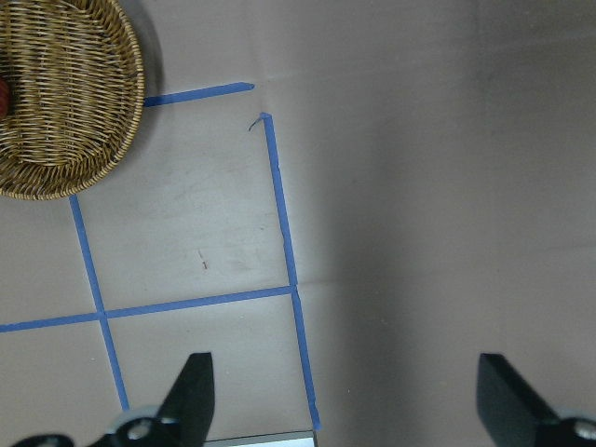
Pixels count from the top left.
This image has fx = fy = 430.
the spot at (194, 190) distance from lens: 48.7 centimetres
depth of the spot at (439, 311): 50.8 centimetres
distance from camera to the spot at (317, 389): 52.9 centimetres
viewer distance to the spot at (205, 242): 49.8 centimetres
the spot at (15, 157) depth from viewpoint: 47.6 centimetres
